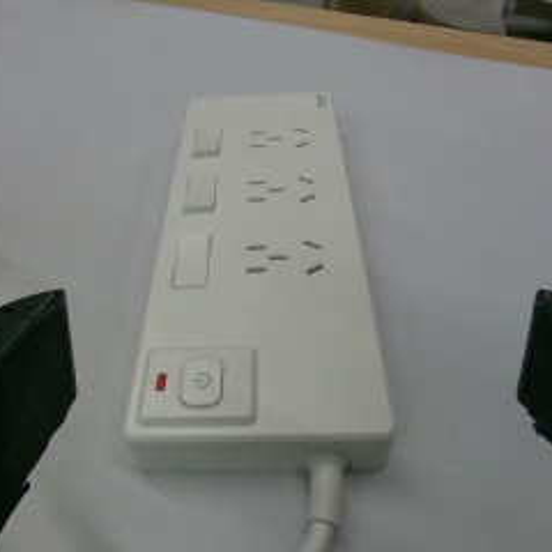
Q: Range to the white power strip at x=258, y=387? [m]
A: 0.164 m.
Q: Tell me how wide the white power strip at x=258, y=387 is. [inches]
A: 3.2 in.
